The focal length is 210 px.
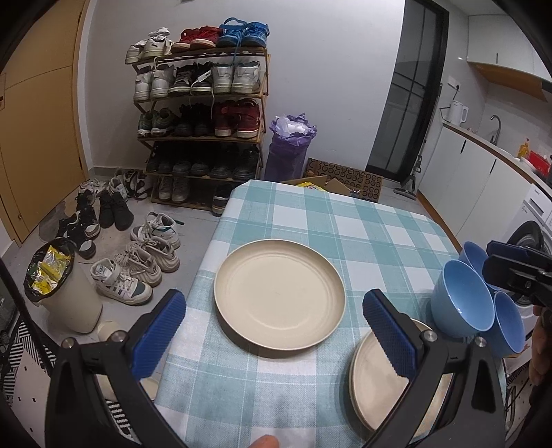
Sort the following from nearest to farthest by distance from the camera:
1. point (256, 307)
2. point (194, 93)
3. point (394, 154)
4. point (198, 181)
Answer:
point (256, 307) → point (194, 93) → point (198, 181) → point (394, 154)

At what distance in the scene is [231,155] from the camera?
3.517ft

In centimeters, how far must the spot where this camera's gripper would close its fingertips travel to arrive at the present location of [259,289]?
19.5

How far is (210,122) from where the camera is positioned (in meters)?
0.885

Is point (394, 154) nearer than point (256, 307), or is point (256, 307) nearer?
point (256, 307)

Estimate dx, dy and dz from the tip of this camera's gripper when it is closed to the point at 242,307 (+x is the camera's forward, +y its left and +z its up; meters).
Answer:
(0.156, 0.046, -0.078)

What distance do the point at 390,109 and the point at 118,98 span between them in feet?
7.198

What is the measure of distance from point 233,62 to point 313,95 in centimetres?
47.9

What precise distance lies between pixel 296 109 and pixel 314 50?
36.1 cm

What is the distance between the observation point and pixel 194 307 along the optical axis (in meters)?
0.276

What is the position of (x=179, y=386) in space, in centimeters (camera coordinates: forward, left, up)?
(18.5, 11.5, -19.2)

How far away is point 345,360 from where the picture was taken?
24.4cm

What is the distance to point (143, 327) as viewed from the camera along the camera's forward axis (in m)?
0.069

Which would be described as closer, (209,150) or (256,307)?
(256,307)

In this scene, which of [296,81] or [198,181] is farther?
[198,181]

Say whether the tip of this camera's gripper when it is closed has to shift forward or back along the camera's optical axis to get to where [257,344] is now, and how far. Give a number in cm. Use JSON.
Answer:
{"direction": "forward", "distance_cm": 9.7}

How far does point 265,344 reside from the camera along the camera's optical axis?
0.235 m

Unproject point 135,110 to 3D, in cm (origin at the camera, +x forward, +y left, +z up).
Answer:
(105.2, 95.8, 81.7)

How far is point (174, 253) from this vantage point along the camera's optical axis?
2.628ft

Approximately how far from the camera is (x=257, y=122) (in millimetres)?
897

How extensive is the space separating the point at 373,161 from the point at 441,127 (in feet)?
2.806

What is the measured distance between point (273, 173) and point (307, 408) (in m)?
0.890

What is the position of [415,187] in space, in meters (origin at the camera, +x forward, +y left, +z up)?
(1.835, -1.474, 0.435)

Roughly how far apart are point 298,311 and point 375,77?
119.9 cm

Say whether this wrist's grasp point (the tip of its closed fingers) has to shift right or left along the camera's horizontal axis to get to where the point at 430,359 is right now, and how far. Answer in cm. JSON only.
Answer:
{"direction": "right", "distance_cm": 5.6}

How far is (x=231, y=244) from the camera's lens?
388 millimetres

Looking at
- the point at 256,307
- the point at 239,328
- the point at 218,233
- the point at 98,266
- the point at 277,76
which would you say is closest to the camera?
the point at 239,328
